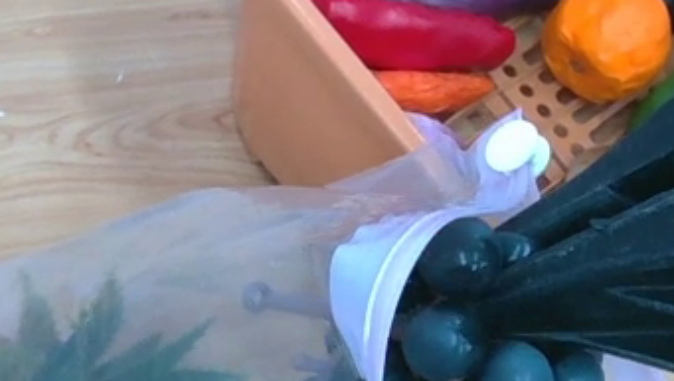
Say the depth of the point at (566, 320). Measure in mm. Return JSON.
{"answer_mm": 186}

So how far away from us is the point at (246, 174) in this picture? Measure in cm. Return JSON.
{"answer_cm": 47.1}

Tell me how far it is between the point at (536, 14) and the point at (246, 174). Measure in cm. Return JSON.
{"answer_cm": 19.9}

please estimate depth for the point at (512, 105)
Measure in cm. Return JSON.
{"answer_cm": 50.2}

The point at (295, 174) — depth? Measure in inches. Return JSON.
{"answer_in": 16.6}

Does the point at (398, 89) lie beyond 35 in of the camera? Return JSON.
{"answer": false}

